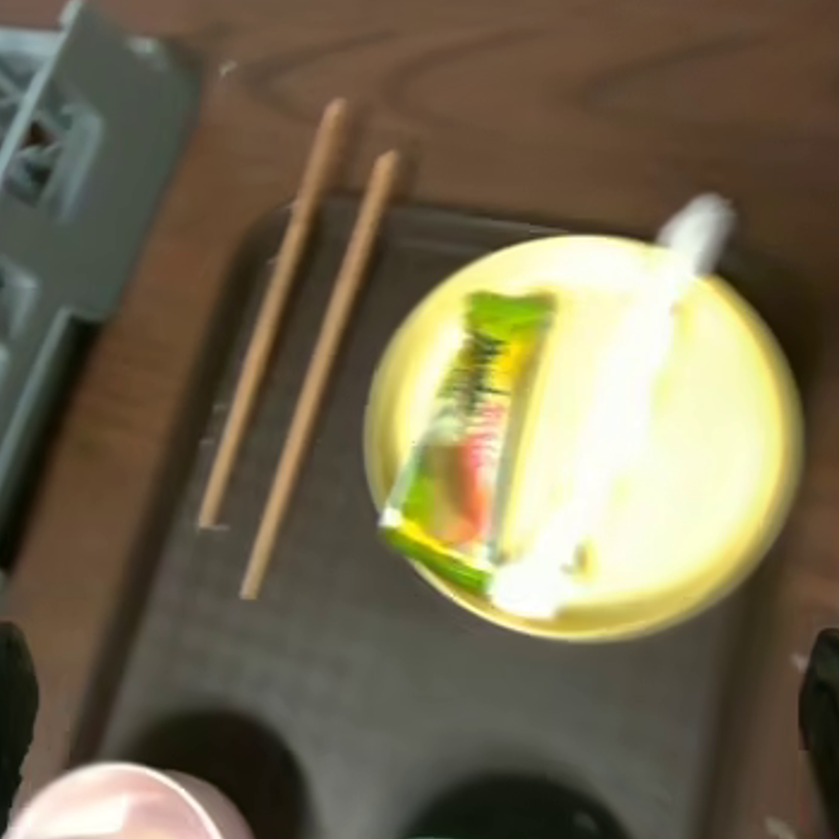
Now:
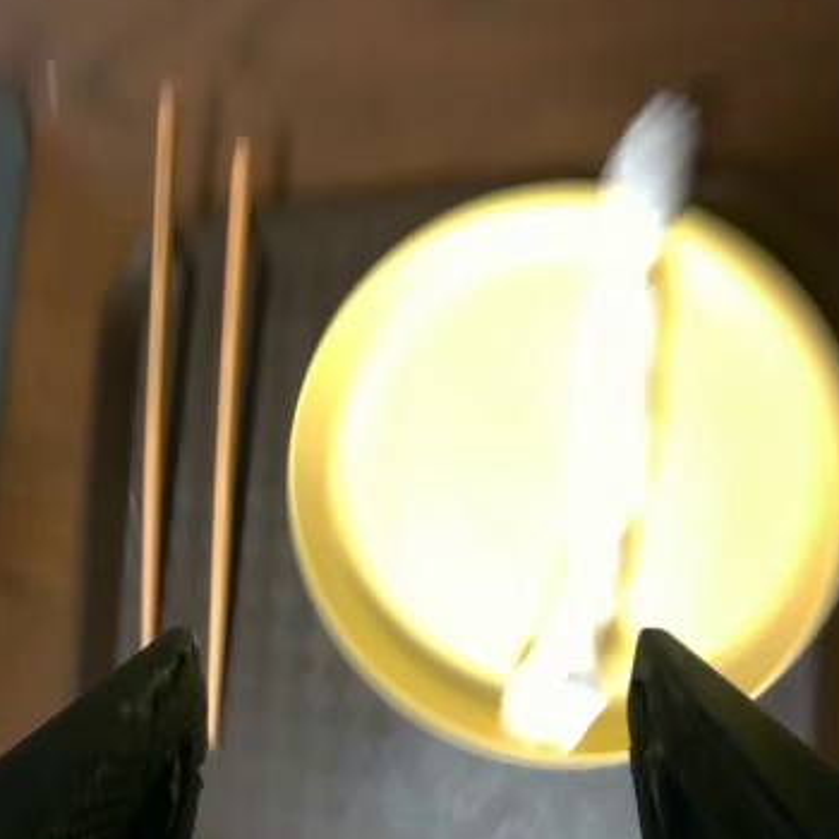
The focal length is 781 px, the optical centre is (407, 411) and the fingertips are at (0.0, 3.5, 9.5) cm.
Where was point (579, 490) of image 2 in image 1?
[587, 446]
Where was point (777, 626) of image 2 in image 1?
[716, 564]
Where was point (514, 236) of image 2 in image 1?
[585, 261]
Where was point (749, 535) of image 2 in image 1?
[706, 501]
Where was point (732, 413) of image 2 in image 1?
[711, 416]
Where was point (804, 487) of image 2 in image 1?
[750, 478]
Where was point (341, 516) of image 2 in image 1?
[404, 437]
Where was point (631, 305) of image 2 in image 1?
[657, 328]
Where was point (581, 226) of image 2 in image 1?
[633, 267]
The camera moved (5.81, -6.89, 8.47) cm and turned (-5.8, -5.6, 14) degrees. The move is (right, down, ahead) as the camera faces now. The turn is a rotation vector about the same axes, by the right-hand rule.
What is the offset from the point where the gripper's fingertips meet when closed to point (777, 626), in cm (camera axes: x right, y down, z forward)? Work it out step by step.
In image 1: (716, 564)
Lens distortion: small
With the camera's turn undone = (716, 564) rotated by (5.8, 5.6, -14) degrees = (824, 398)
Disparity in y = 398 - 626 = -228 px
Pixels from centre = 398 - 411 = -13 px
Depth = (focal length * move down - pixels from centre * move ahead) / disparity = (781 * (-6.89) - (-13) * 8.47) / (-228) = (-5381.09 - (-110.11)) / (-228) = -5270.98 / (-228) = 23.1 cm
Right of the camera = (x - centre x) * depth / focal length = (777 - 407) * 23.1 / 781 = 10.9 cm
Down from the camera = (y - centre y) * depth / focal length = (626 - 411) * 23.1 / 781 = 6.4 cm
Offset = (right, down, depth) - fingertips = (10.9, 6.4, 23.1) - (0.0, 3.5, 9.5) = (10.9, 2.9, 13.6) cm
If I closed now, would that point be between the fingertips? no
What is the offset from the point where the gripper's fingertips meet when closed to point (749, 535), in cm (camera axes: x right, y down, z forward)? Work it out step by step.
In image 1: (706, 501)
Lens distortion: small
With the camera's turn undone = (706, 501) rotated by (5.8, 5.6, -14) degrees = (800, 337)
Disparity in y = 337 - 535 = -198 px
Pixels from centre = 337 - 411 = -74 px
Depth = (focal length * move down - pixels from centre * move ahead) / disparity = (781 * (-6.89) - (-74) * 8.47) / (-198) = (-5381.09 - (-626.78)) / (-198) = -4754.31 / (-198) = 24.0 cm
Right of the camera = (x - centre x) * depth / focal length = (749 - 407) * 24.0 / 781 = 10.5 cm
Down from the camera = (y - centre y) * depth / focal length = (535 - 411) * 24.0 / 781 = 3.8 cm
Offset = (right, down, depth) - fingertips = (10.5, 3.8, 24.0) - (0.0, 3.5, 9.5) = (10.5, 0.3, 14.5) cm
If I closed now, would that point be between the fingertips? no
